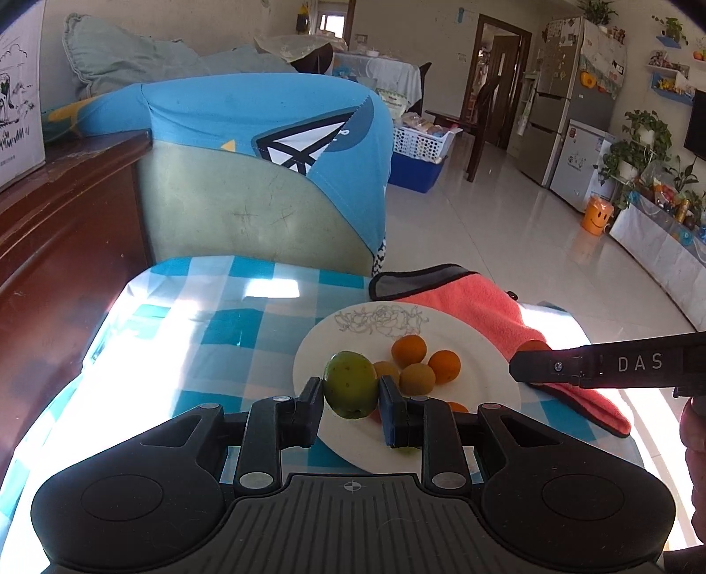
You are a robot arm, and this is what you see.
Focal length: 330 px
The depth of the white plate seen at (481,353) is 31.3 centimetres.
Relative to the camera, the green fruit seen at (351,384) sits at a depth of 14.2 centimetres.
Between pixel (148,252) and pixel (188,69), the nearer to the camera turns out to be pixel (148,252).
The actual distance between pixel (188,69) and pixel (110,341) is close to 82.2 centimetres.
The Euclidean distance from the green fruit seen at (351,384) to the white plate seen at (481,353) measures 21.5 centimetres.
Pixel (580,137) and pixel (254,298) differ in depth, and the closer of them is pixel (254,298).
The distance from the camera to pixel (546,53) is 222.8 centimetres.
